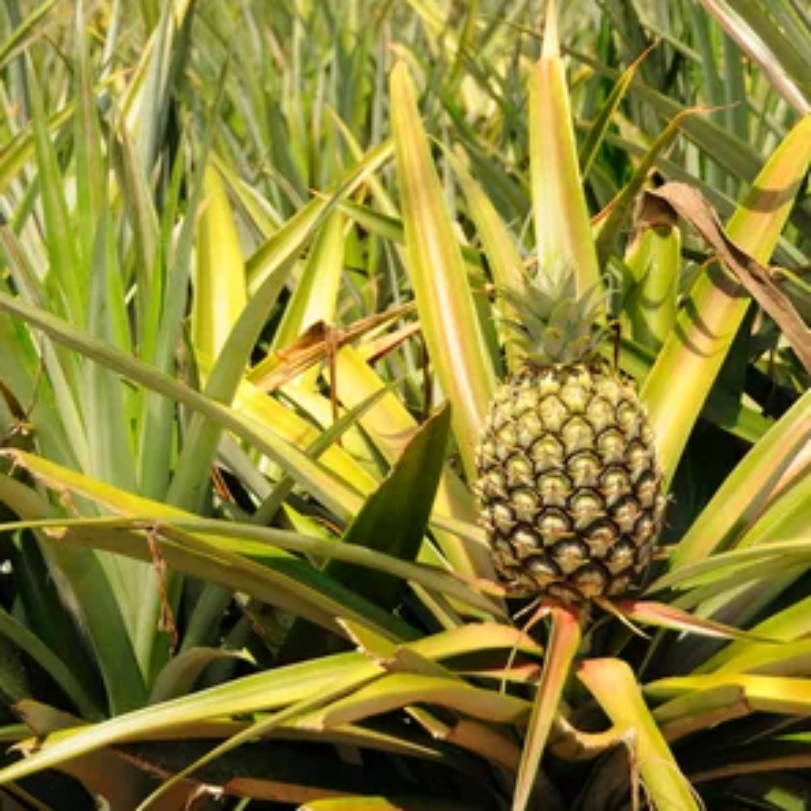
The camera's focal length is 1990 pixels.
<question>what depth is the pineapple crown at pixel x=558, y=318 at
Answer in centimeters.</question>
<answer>The camera is 129.2 centimeters from the pineapple crown at pixel x=558, y=318.</answer>
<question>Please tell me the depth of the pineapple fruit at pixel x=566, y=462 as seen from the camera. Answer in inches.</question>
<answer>That's 49.4 inches.</answer>
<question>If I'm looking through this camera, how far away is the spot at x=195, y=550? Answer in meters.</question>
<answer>It's about 1.188 meters away.</answer>
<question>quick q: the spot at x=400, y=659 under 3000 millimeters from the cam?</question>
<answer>yes</answer>
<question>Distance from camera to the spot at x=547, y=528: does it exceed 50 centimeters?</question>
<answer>yes</answer>
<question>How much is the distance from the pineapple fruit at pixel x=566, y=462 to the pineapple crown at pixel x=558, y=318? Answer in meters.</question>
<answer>approx 0.095 meters</answer>
